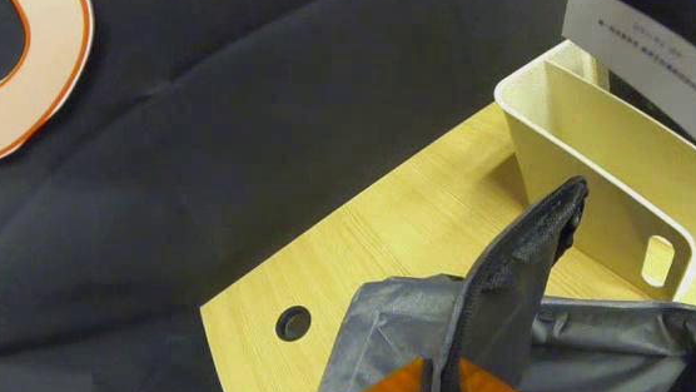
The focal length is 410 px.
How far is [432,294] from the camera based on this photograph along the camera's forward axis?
413 millimetres

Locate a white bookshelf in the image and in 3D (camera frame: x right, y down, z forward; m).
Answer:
[632, 170], at (0.299, -0.033, 0.346)

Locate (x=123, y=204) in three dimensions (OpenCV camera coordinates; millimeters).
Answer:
(-284, 10, 446)

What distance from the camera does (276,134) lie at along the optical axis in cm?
50.4

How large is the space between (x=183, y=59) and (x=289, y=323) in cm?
40.5

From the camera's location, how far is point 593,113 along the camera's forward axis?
35.1 cm

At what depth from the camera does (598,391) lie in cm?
26.6

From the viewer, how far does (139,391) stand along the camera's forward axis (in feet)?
1.971

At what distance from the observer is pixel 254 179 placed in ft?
1.743

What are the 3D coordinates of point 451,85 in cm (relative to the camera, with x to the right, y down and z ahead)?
(15.5, -19.7, 58.7)

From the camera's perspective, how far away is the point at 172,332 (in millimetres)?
613

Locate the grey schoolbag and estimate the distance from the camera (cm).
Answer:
[620, 376], 26.4 cm

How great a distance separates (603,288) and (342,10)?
1.530 ft

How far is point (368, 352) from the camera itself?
398 millimetres

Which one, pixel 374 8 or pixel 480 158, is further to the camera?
pixel 480 158

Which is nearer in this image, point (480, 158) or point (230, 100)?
point (230, 100)

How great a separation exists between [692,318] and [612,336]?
7.9 cm

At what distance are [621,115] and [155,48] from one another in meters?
0.480

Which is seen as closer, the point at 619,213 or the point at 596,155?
the point at 619,213
